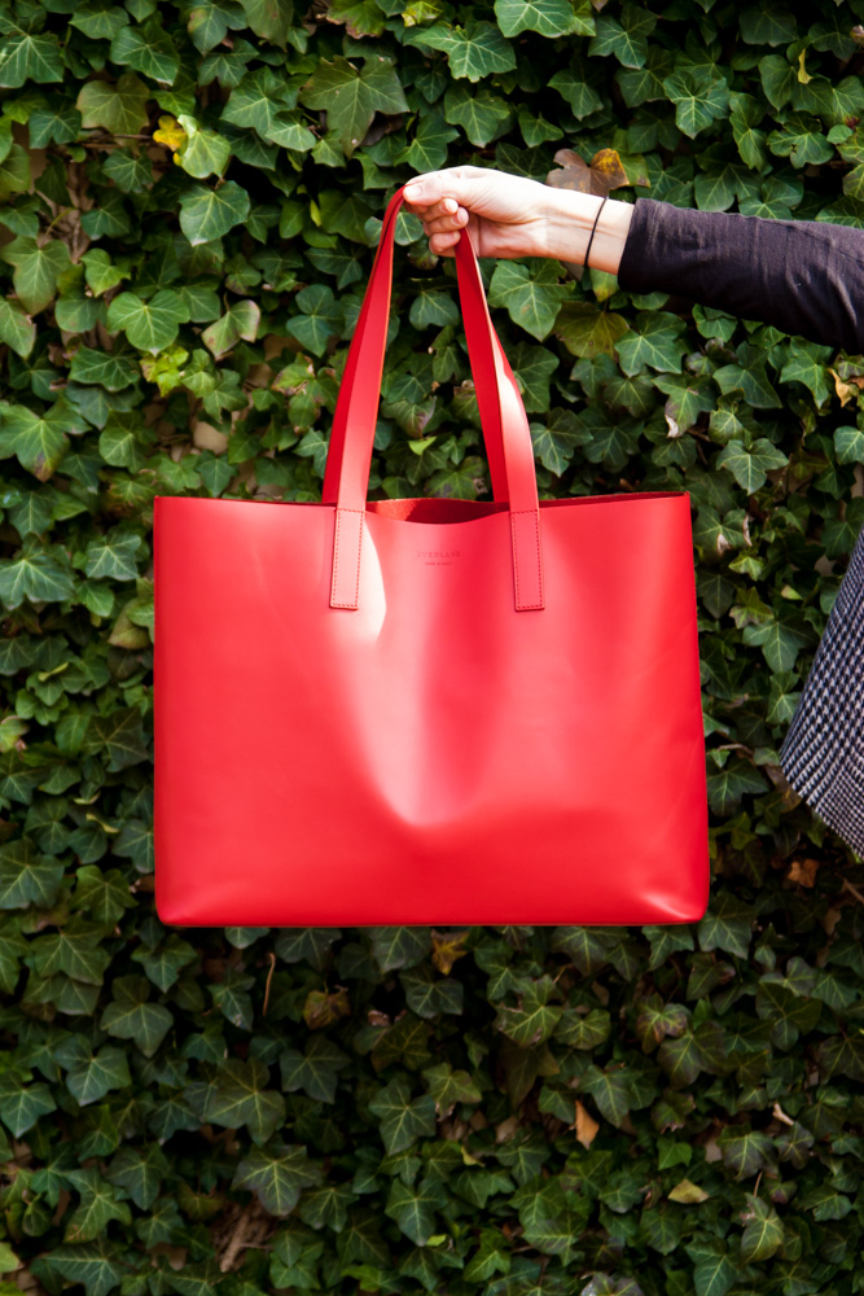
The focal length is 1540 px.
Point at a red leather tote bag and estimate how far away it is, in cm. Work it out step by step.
Location: (429, 688)
Endpoints: (154, 636), (704, 745)
Size in pixels = √((704 - 154)² + (745 - 636)²) = 561 px
True size ≈ 39.0 cm
Depth = focal length · true size / size in pixels = 1540 · 39.0 / 561 = 107.1 cm
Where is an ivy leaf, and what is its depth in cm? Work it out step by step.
Location: (468, 48)
Endpoints: (407, 33), (514, 60)
Size in pixels = √((514 - 407)² + (60 - 33)²) = 110 px
True size ≈ 9.8 cm
Depth = focal length · true size / size in pixels = 1540 · 9.8 / 110 = 137.2 cm
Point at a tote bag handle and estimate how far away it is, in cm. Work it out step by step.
Location: (491, 408)
Endpoints: (398, 191), (518, 611)
Size in pixels = √((518 - 398)² + (611 - 191)²) = 437 px
True size ≈ 31.5 cm
Depth = focal length · true size / size in pixels = 1540 · 31.5 / 437 = 111.0 cm
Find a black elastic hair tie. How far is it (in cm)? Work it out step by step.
Location: (593, 231)
Endpoints: (583, 268), (605, 195)
Size in pixels = √((605 - 583)² + (268 - 195)²) = 76 px
True size ≈ 5.7 cm
Depth = focal length · true size / size in pixels = 1540 · 5.7 / 76 = 115.5 cm
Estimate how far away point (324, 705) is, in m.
1.062
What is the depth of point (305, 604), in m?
1.067
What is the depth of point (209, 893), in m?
1.069
